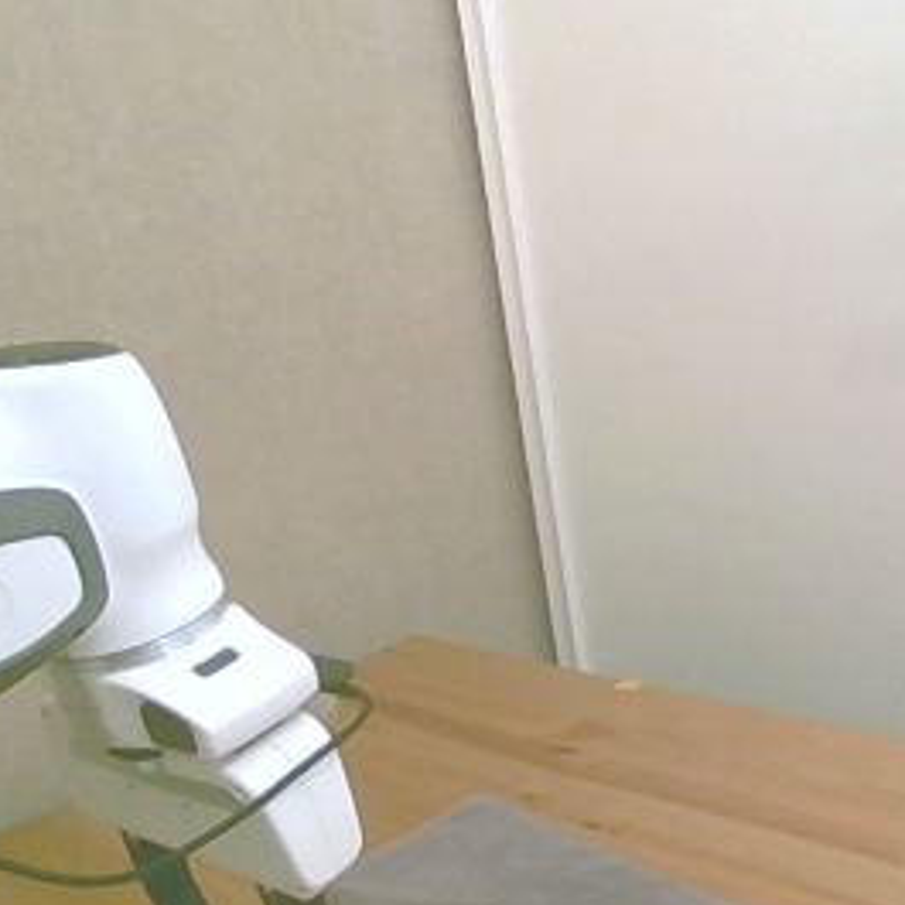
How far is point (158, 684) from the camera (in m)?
0.595
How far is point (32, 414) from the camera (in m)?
0.558
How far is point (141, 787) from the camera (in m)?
0.663
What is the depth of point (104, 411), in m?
0.575
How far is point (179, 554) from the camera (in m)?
0.608
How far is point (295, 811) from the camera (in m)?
0.595
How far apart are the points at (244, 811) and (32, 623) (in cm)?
13.4
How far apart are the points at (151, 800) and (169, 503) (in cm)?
16.1
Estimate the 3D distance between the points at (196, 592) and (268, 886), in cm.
14.5
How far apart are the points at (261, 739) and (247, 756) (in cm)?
1.1
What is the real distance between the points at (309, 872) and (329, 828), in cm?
2.1
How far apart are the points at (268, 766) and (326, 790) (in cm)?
3.1
